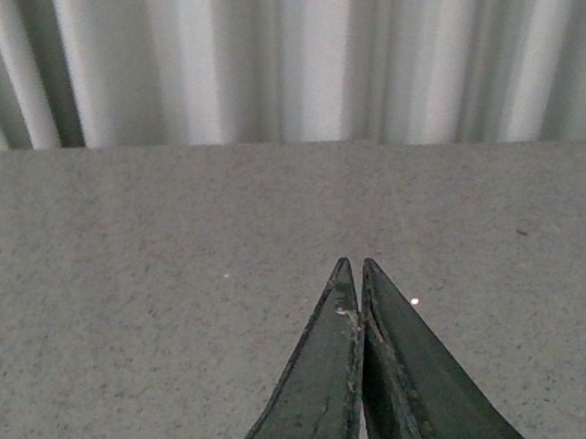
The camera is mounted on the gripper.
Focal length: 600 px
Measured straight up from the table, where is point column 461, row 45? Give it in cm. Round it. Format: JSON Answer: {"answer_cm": 11}
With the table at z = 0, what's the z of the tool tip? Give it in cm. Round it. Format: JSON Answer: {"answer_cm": 27}
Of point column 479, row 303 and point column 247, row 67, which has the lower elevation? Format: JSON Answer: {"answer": "point column 479, row 303"}
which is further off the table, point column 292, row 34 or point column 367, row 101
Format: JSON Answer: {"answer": "point column 292, row 34"}
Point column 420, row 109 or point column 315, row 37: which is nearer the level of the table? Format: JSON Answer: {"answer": "point column 420, row 109"}
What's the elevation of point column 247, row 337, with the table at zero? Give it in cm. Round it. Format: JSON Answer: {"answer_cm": 0}
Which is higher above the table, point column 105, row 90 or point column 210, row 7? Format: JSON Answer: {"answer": "point column 210, row 7"}
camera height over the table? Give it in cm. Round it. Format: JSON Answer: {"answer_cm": 35}
